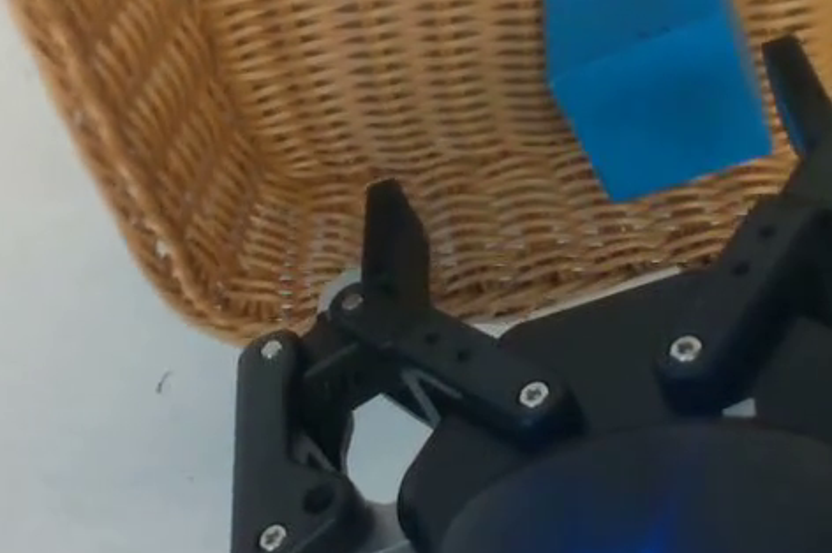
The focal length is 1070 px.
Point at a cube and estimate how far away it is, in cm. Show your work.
Position in the image: (654, 62)
Edge pixels: (555, 99), (743, 35)
Apparent span = sqrt((743 - 555)^2 + (99 - 35)^2) = 199 px
True span: about 5.3 cm
Depth = focal length * true span / apparent span = 1070 * 5.3 / 199 = 28.5 cm
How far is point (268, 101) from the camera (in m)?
0.358
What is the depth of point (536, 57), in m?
0.346
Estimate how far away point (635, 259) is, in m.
0.350
